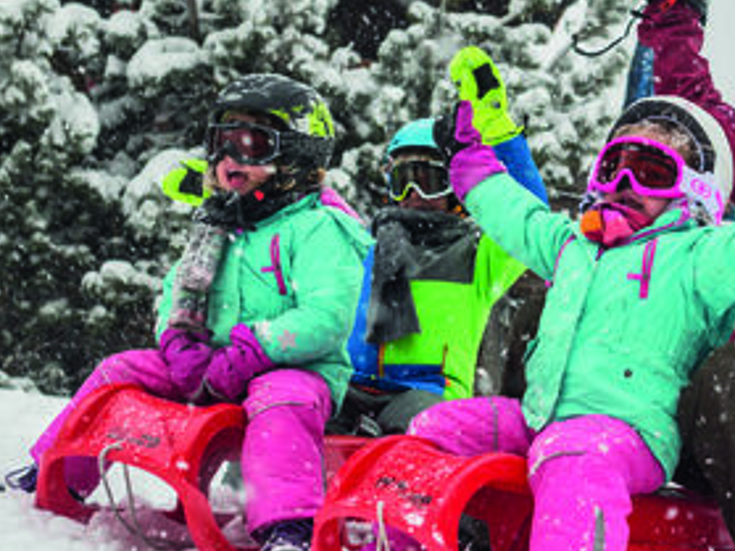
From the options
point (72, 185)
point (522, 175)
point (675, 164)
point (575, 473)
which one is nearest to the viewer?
point (575, 473)

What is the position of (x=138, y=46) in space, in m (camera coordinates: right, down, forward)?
(-1.35, -1.37, 7.18)

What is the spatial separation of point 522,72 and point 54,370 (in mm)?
3452

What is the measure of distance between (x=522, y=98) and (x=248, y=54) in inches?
64.6

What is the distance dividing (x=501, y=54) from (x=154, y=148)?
223 centimetres

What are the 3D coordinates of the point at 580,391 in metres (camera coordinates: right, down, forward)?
(0.53, 0.29, 2.78)

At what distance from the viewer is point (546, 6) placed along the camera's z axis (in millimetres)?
7309

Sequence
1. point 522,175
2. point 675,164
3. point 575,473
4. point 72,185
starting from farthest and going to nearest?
1. point 72,185
2. point 522,175
3. point 675,164
4. point 575,473

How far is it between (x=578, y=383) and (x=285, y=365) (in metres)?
1.12

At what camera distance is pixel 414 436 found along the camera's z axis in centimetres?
287

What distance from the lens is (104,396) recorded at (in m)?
3.53

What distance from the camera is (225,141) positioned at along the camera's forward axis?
12.9ft

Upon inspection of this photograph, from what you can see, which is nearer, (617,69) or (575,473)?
(575,473)

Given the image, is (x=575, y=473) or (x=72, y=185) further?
(x=72, y=185)

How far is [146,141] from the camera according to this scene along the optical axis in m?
7.19

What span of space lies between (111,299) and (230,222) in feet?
9.62

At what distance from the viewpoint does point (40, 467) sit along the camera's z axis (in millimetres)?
3583

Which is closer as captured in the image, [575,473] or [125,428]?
[575,473]

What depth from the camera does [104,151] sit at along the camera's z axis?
7245mm

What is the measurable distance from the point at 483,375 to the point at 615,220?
138cm

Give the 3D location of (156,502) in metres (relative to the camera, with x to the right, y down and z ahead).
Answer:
(-0.82, 0.90, 4.65)

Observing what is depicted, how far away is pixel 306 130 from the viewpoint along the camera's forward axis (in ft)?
12.9

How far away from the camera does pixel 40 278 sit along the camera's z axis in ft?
22.5
